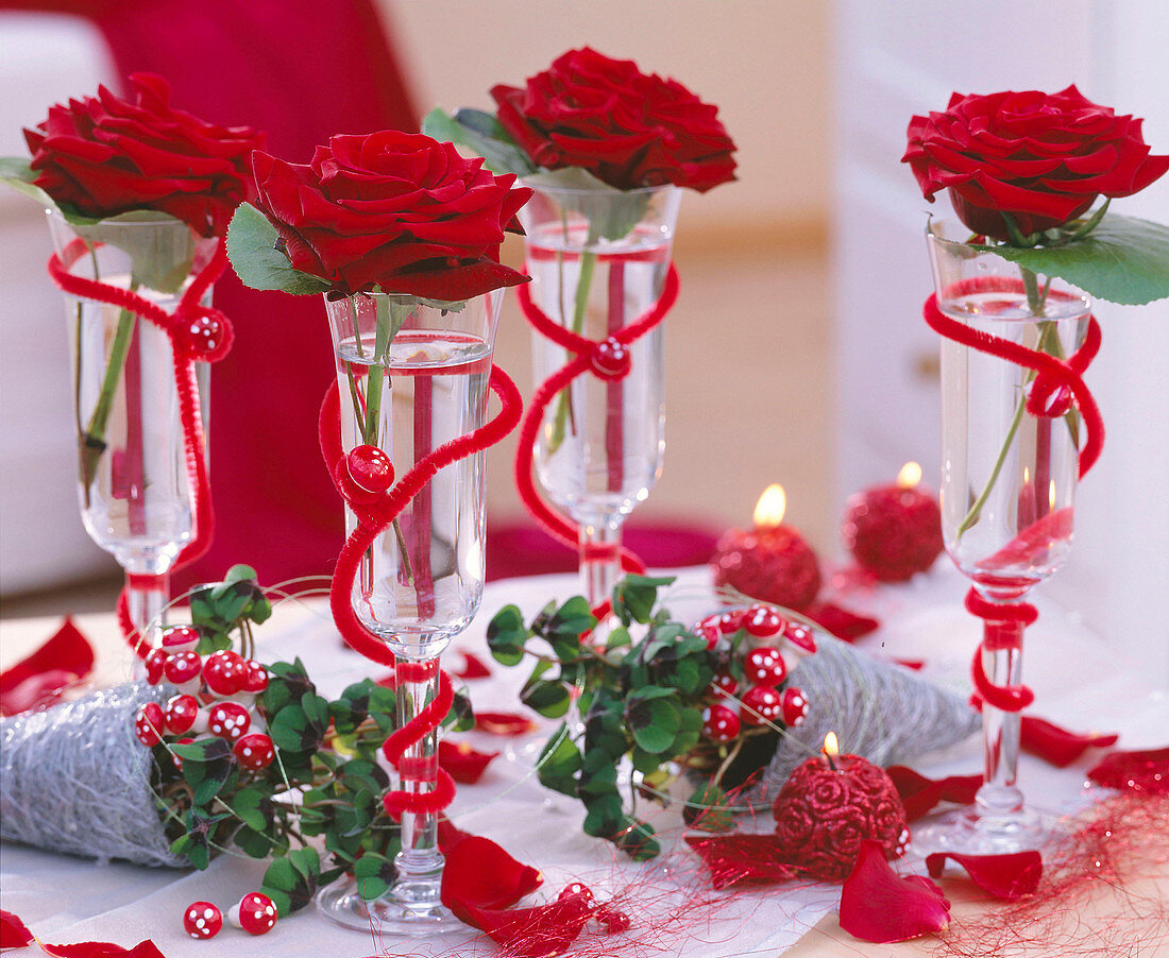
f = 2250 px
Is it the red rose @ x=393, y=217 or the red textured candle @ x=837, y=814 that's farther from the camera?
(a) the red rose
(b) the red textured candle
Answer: (b)
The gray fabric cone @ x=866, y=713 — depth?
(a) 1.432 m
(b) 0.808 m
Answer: (b)
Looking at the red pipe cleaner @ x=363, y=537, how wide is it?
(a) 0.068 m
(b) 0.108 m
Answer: (a)
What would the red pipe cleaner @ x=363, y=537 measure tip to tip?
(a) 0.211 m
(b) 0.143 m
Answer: (b)
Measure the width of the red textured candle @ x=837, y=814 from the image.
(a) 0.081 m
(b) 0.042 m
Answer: (b)
